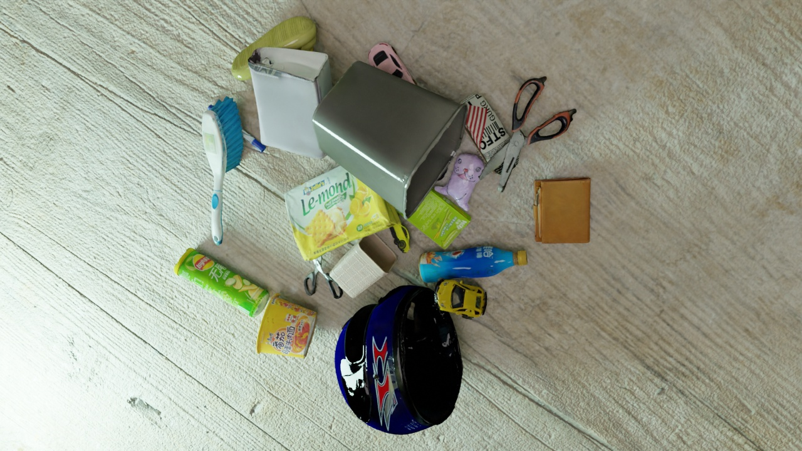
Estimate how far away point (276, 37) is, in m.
1.077
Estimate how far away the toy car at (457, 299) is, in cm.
117.9
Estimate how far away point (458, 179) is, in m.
1.118
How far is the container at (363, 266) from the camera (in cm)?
123.2
